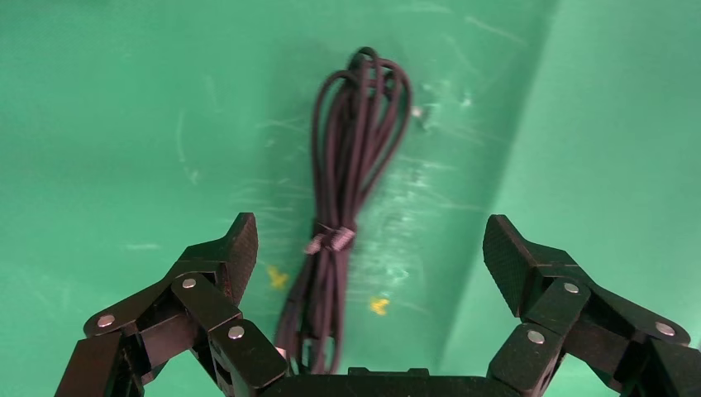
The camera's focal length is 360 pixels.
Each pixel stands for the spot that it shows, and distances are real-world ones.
* **Euclidean distance pixel (x=154, y=126) to pixel (x=25, y=340):** 16.9 cm
* **pixel (x=294, y=338) camera range:** 22.4 cm
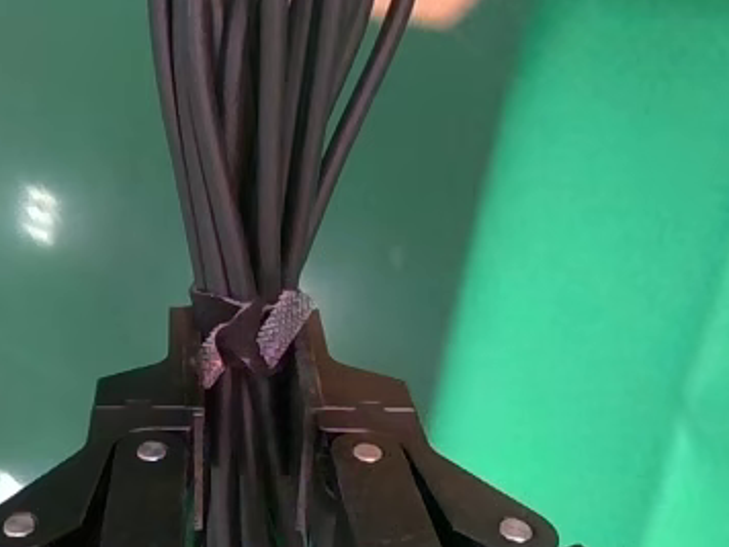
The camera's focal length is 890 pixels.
* **Euclidean distance pixel (x=631, y=173) to pixel (x=519, y=78):** 6.6 cm
* **pixel (x=615, y=398) camera range:** 41.8 cm
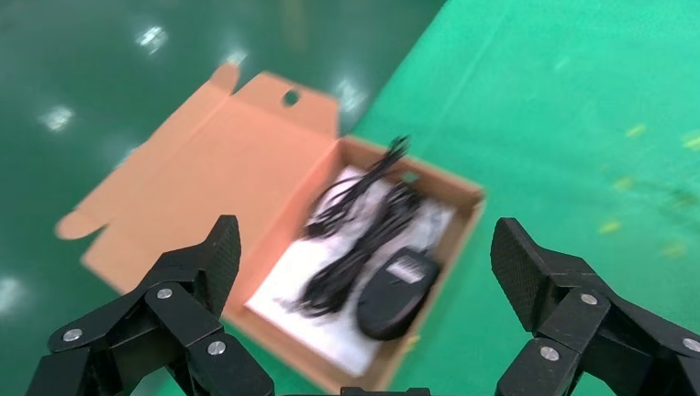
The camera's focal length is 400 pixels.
* **Euclidean distance pixel (x=640, y=209) to pixel (x=596, y=194):** 4.3 cm
* **pixel (x=473, y=274) camera range:** 42.6 cm
